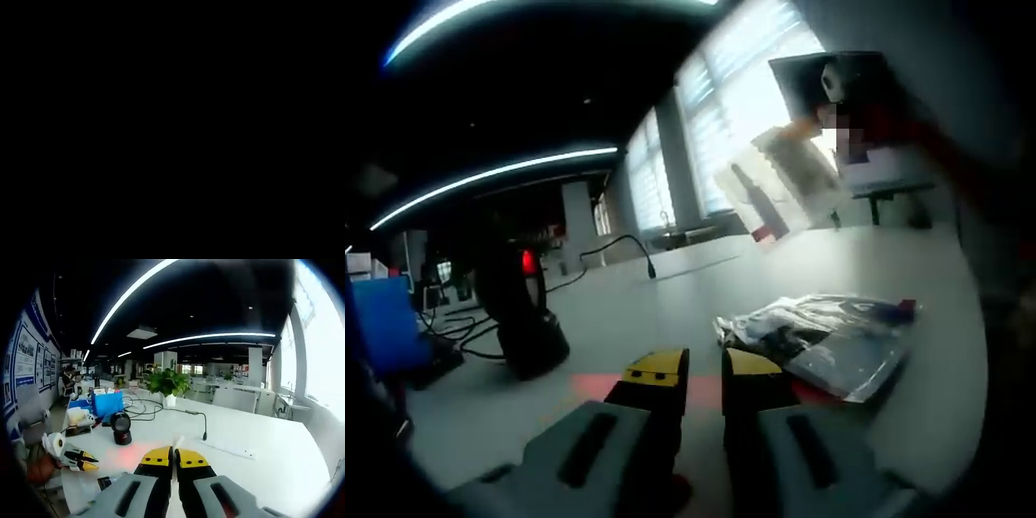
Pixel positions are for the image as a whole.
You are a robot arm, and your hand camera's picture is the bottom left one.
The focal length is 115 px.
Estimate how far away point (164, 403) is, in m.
0.970
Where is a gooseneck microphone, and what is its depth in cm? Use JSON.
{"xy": [205, 435], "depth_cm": 47.5}
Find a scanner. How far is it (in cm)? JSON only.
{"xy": [120, 429], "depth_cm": 39.1}
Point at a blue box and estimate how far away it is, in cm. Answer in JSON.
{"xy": [107, 404], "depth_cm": 65.2}
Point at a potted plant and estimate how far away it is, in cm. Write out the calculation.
Location: (168, 383)
Endpoints: (152, 374), (177, 393)
Size in the image = √((177 - 152)² + (393 - 374)²) = 31 px
Actual size ≈ 25.7 cm
Distance = focal length × actual size / size in the image = 115 × 25.7 / 31 = 95.3 cm
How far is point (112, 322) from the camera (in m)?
2.804
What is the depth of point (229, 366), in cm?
485.5
